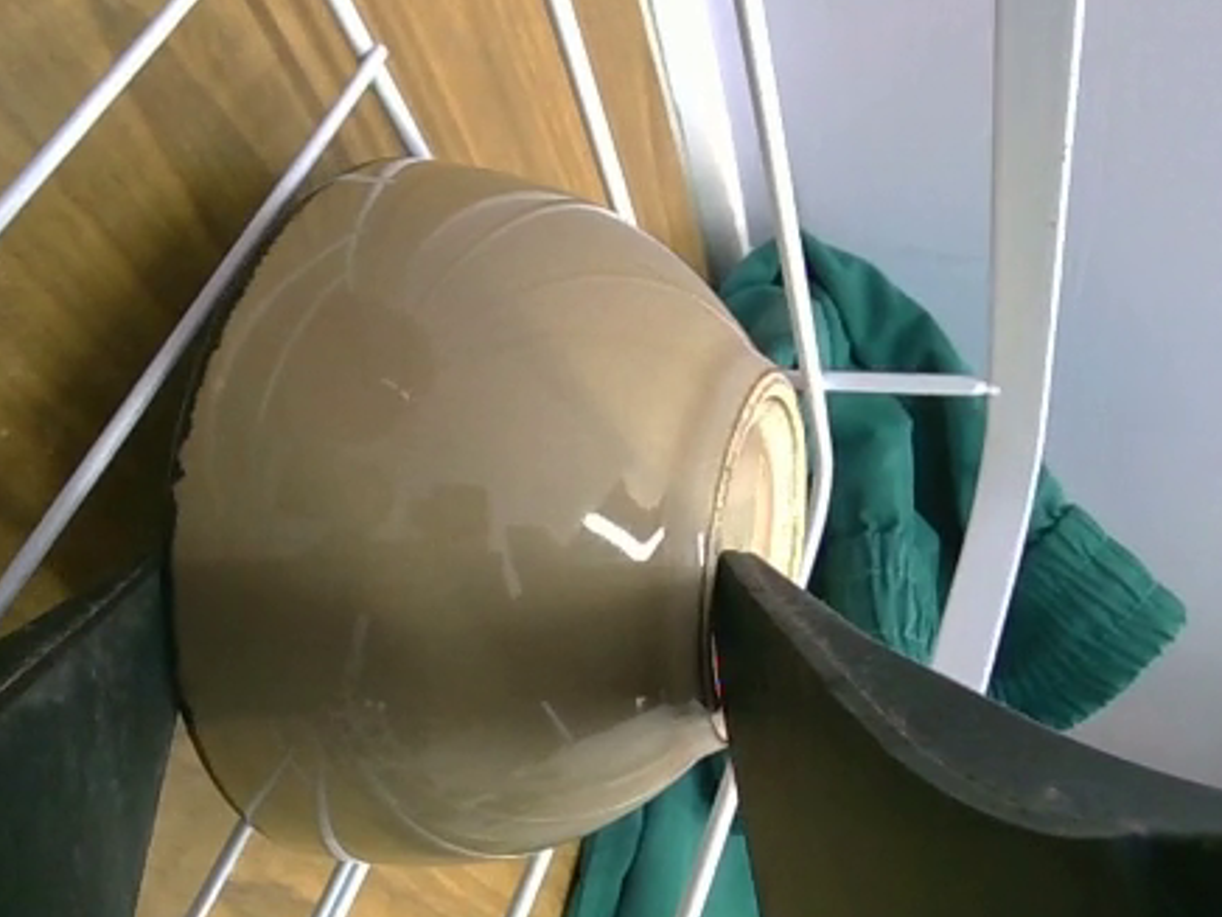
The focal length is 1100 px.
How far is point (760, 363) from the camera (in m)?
0.148
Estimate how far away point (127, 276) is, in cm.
16.4
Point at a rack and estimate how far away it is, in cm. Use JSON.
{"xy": [1015, 410], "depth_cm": 19.6}
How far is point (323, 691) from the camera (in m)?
0.127
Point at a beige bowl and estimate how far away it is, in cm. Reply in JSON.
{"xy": [486, 433], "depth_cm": 12.4}
